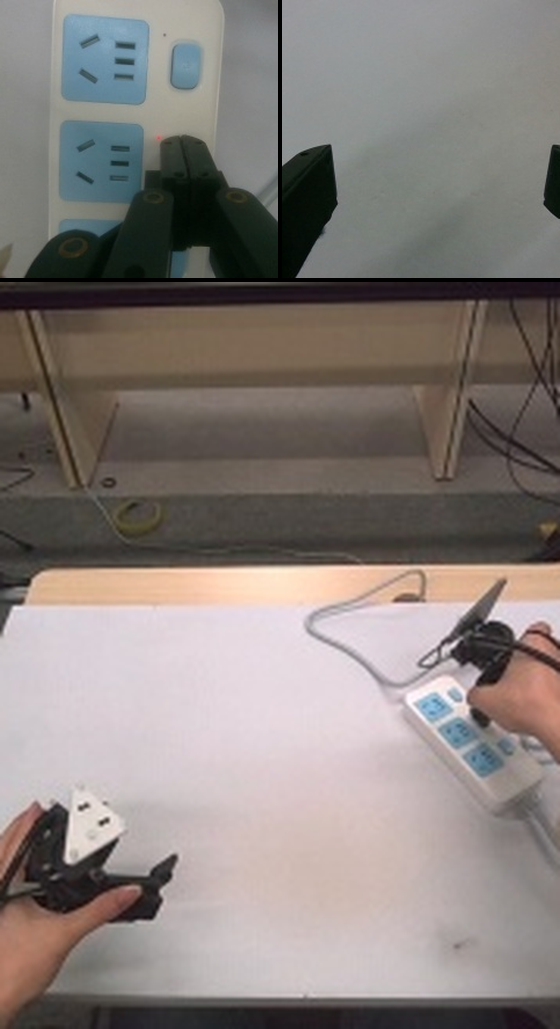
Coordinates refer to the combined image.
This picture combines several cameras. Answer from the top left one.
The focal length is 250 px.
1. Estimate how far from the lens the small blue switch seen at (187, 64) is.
104 mm.
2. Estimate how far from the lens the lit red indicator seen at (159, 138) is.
107 mm.
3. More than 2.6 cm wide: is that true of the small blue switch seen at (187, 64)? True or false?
False.
